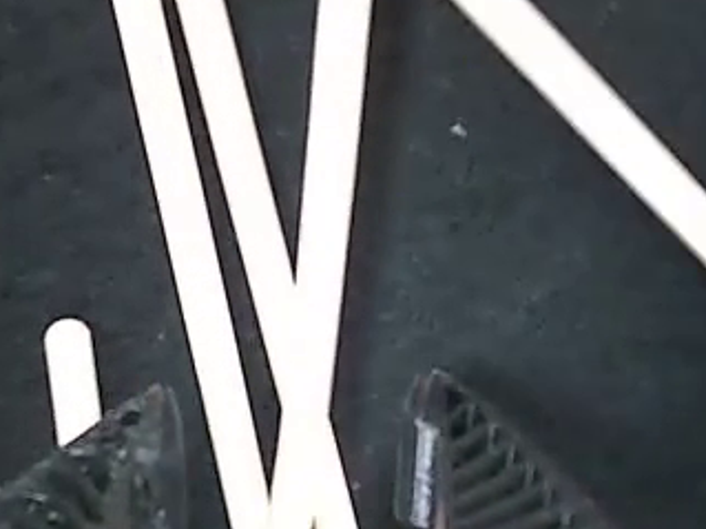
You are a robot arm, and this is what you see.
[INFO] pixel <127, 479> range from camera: 11 centimeters
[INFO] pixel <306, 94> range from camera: 13 centimeters
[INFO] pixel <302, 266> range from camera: 13 centimeters
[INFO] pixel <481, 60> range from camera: 13 centimeters
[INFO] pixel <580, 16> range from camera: 14 centimeters
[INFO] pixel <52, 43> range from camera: 13 centimeters
